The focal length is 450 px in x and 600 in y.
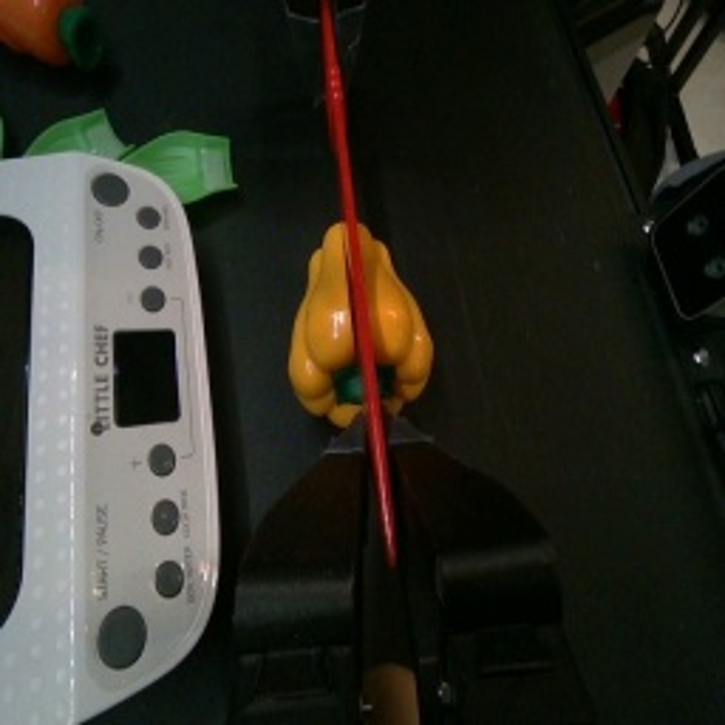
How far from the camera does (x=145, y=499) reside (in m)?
0.139

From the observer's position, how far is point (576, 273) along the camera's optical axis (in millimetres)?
221

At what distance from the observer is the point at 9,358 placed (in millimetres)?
142

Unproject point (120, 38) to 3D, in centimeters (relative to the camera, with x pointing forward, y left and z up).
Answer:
(23.4, 13.0, 13.1)

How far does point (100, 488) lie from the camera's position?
0.135 metres

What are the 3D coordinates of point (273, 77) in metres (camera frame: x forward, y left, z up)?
(0.237, 0.049, 0.116)

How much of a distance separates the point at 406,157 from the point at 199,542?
17.1 centimetres

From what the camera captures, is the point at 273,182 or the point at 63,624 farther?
the point at 273,182

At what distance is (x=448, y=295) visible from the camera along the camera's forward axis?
0.209 metres

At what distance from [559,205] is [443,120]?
0.071 meters

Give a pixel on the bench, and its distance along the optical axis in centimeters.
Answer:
(539, 284), 21.6 centimeters

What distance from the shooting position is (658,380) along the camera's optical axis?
0.678 ft

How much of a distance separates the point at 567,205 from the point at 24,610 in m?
0.257

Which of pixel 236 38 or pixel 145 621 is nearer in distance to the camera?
pixel 145 621

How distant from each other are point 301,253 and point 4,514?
13.0cm

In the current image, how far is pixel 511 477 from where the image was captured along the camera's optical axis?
0.185 meters

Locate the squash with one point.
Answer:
(327, 324)

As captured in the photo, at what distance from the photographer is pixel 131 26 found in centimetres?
23.8

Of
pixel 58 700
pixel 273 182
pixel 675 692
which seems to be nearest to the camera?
pixel 58 700
